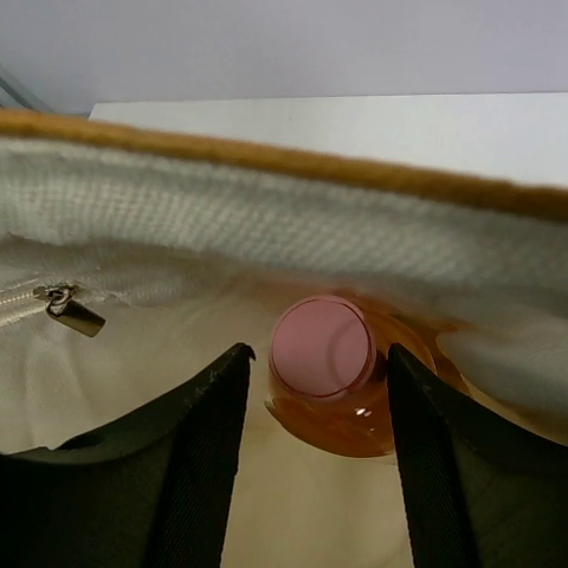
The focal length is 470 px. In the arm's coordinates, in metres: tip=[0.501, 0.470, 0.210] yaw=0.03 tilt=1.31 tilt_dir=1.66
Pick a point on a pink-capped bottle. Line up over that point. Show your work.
Pink-capped bottle: at (331, 340)
Where the gripper would land: (316, 350)
Error right in the image ≈ 0.011 m
Error up in the image ≈ -0.004 m
Image right, in the arm's axes = (cos(yaw), sin(yaw)) = (cos(0.03), sin(0.03)) = (1.000, 0.030)
Image up, in the arm's axes = (-sin(yaw), cos(yaw)) = (-0.030, 1.000)
Move = error right × image right + error up × image up = 0.011 × (1.000, 0.030) + (-0.004) × (-0.030, 1.000) = (0.011, -0.004) m
Target = tip + move = (0.501, 0.470) + (0.011, -0.004) = (0.512, 0.466) m
Length of the move = √(0.011² + (-0.004)²) = 0.012 m
Lined up before moving (within 0.02 m)? 0.012 < 0.02, so yes
